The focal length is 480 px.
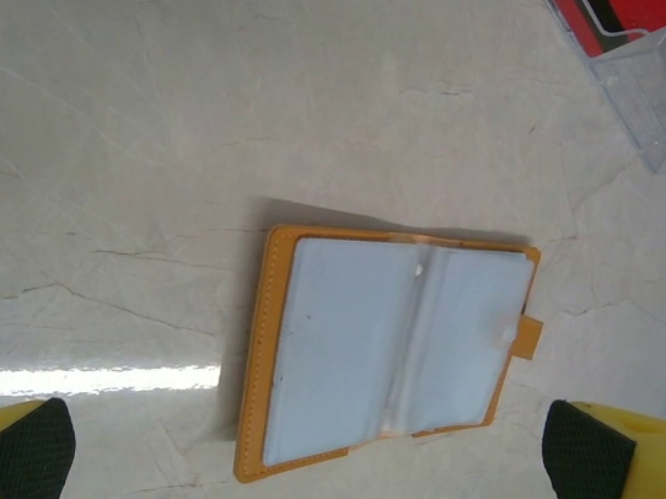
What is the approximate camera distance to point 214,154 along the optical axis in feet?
0.55

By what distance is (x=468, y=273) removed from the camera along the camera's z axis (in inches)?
8.98

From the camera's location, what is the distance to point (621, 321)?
0.33 meters

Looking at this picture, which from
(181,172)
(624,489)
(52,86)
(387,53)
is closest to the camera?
(624,489)

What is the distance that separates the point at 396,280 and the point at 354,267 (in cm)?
2.3

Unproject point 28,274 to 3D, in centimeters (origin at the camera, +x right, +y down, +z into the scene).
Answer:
(-9.7, 0.8, 14.8)

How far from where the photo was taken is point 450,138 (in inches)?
8.59

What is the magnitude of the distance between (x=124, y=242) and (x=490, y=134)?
0.17 metres

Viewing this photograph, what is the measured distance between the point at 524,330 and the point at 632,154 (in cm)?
12.8

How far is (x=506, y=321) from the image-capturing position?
0.25 m

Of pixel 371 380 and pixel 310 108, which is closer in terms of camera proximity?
pixel 310 108

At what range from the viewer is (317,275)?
0.19 m

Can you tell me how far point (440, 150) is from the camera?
21.7cm

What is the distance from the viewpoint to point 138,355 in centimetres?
17.2

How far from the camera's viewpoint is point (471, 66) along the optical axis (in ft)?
0.70

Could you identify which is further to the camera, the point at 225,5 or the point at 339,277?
the point at 339,277

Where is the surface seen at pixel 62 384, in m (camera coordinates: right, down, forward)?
(-0.094, 0.047, 0.161)

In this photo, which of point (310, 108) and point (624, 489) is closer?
point (624, 489)

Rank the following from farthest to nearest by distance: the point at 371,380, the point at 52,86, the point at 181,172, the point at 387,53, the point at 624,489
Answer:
the point at 371,380, the point at 387,53, the point at 181,172, the point at 52,86, the point at 624,489

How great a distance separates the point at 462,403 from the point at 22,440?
21.4cm

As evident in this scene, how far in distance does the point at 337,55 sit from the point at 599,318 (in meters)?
0.24

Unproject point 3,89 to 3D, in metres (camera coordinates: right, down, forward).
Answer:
(-0.095, -0.046, 0.132)

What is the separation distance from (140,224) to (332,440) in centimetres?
12.5
